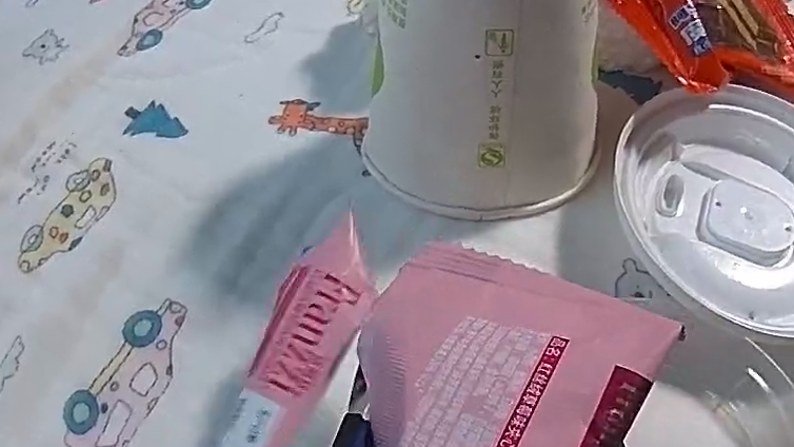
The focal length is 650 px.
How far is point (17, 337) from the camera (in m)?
0.169
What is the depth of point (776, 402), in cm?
16.8
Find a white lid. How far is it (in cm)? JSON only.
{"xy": [752, 213], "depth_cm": 19.5}
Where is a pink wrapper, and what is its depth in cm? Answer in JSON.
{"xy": [325, 294], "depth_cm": 13.8}
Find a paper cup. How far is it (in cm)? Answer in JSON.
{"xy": [483, 113], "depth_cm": 16.6}
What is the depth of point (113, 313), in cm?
17.6
